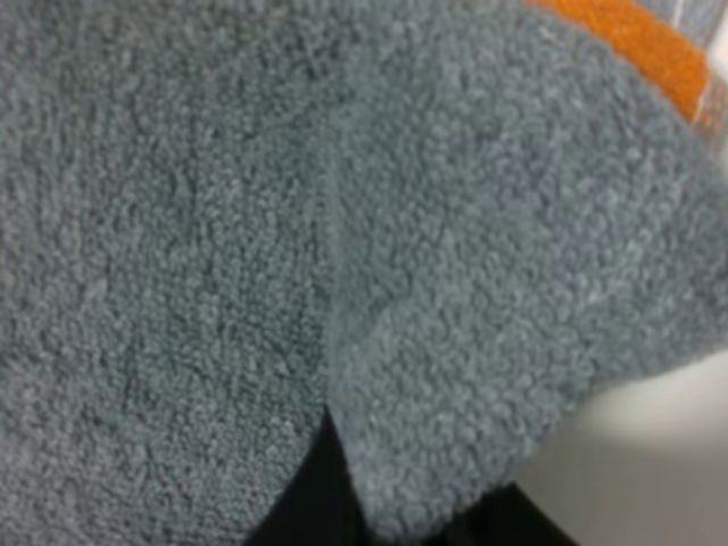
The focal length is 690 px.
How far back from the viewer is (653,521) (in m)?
0.121

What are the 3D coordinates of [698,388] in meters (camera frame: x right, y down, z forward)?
(0.053, 0.018, 0.112)

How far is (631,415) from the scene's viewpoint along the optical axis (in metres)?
0.115

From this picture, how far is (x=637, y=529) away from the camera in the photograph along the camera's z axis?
12.2 centimetres

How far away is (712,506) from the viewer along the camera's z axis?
0.388 ft

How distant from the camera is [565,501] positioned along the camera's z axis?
122 mm

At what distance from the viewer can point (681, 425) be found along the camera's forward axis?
11.4cm

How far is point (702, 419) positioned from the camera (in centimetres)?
11.4

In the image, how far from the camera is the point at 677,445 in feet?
0.380

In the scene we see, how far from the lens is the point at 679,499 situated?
119mm
